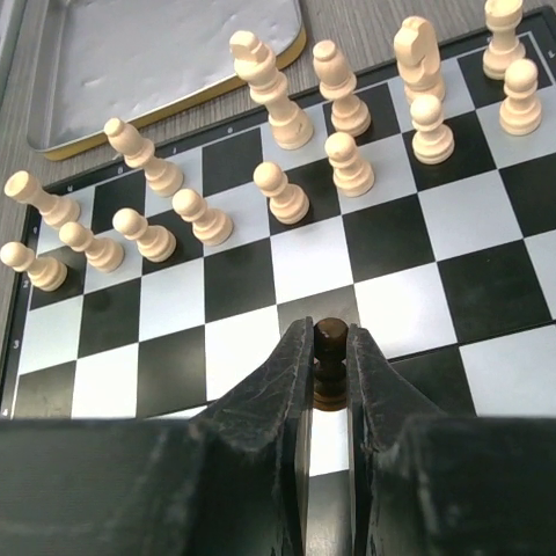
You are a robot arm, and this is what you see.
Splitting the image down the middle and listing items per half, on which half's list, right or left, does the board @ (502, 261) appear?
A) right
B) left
A) right
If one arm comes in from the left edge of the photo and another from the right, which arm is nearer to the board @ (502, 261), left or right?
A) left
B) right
B) right
